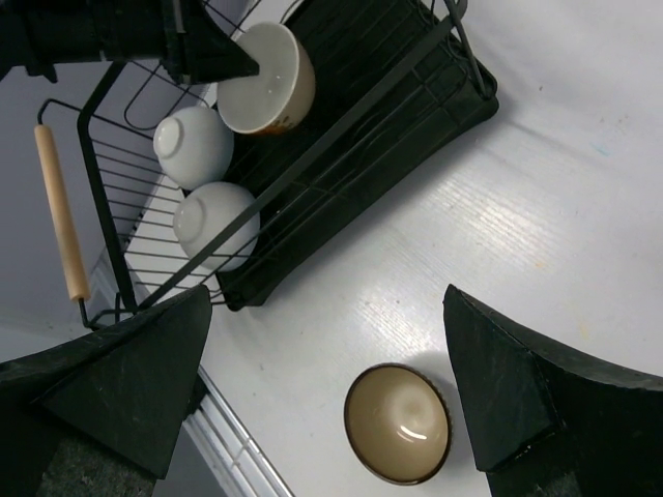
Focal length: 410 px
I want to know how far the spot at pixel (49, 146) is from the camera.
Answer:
Around 47.9 cm
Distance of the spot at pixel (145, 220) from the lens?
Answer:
Around 74.9 cm
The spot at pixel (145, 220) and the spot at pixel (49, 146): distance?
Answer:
Around 27.9 cm
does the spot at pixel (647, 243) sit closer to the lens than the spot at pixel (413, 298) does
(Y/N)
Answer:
Y
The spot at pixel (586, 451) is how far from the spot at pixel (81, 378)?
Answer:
Around 8.8 cm
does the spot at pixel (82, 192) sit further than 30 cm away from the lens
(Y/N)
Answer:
Y
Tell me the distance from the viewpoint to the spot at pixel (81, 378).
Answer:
Around 7.6 cm
